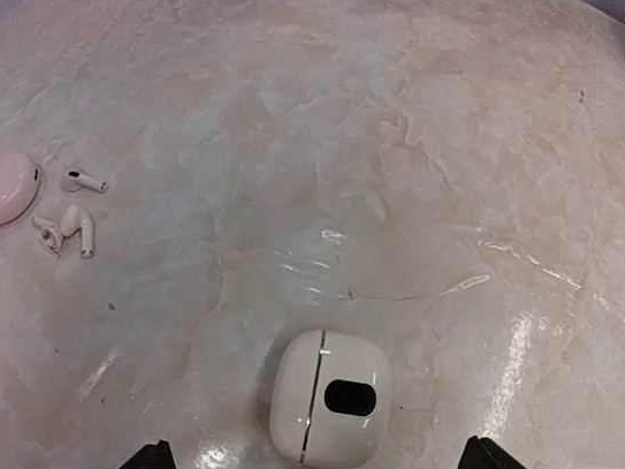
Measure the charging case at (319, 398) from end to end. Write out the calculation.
Real span ~ 4.4 cm
Edge pixels: (274, 389), (389, 412)
Apparent span = sqrt((389 - 274)**2 + (412 - 389)**2) = 117 px
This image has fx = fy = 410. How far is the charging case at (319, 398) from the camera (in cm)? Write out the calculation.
Distance = focal length * real span / apparent span = 410 * 4.4 / 117 = 15.4 cm
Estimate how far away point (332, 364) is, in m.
0.15
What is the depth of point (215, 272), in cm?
18.8
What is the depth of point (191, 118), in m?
0.23
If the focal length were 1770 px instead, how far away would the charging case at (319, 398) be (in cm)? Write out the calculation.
Distance = focal length * real span / apparent span = 1770 * 4.4 / 117 = 66.6 cm
